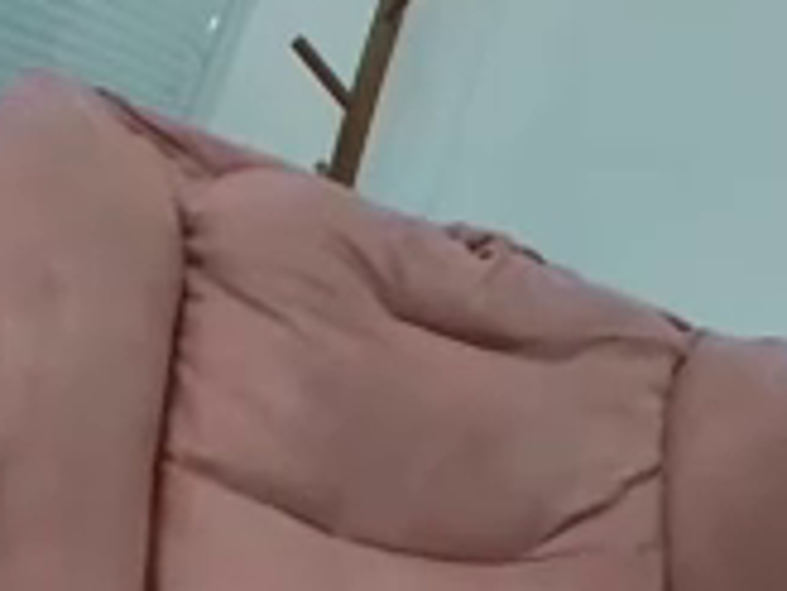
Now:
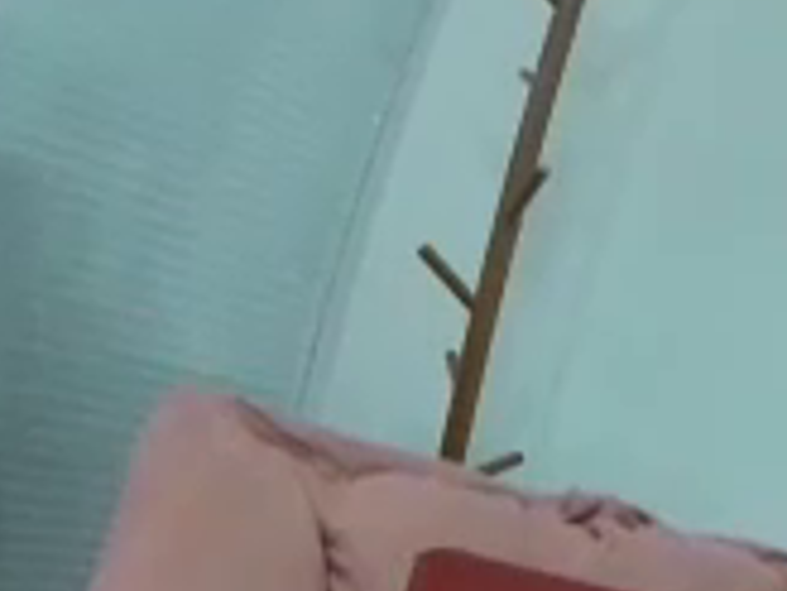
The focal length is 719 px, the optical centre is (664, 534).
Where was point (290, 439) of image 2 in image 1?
[154, 131]
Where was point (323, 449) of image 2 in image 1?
[189, 145]
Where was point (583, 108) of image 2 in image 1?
out of view
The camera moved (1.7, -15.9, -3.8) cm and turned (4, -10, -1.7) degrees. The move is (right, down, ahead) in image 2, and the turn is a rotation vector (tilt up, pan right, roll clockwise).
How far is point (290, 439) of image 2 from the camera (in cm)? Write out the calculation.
Match in image 1: (154, 131)
Lens distortion: too large to triangulate
Depth: about 45.2 cm
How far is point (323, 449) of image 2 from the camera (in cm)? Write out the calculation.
Match in image 1: (189, 145)
Lens distortion: too large to triangulate
Depth: about 46.5 cm
